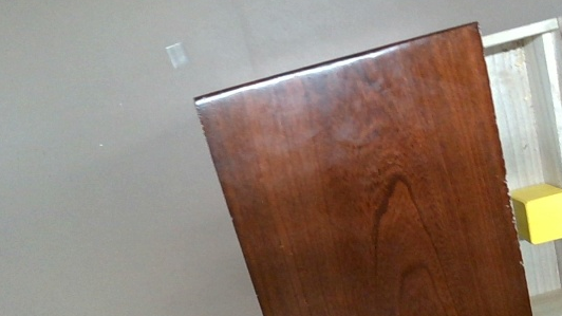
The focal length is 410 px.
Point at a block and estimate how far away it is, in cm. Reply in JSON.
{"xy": [540, 212], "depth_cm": 42.7}
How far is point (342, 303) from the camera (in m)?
0.40
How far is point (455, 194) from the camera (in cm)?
37.8
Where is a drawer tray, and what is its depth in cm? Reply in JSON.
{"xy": [530, 129], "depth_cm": 45.9}
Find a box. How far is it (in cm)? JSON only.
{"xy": [372, 224], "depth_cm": 38.2}
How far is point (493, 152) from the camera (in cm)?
37.1
